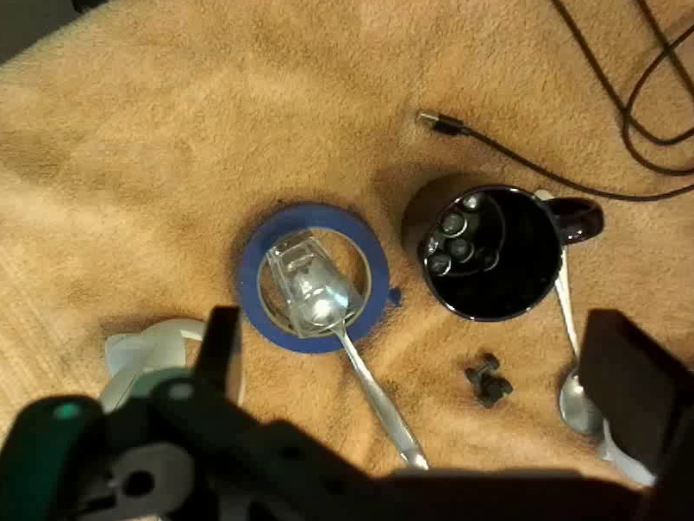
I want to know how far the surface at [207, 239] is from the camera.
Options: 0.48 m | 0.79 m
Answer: 0.48 m
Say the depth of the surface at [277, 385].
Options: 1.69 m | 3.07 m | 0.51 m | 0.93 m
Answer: 0.51 m
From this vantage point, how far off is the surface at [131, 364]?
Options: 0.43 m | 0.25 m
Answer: 0.43 m
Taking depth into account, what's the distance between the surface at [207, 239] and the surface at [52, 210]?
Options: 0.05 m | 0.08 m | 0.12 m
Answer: 0.12 m
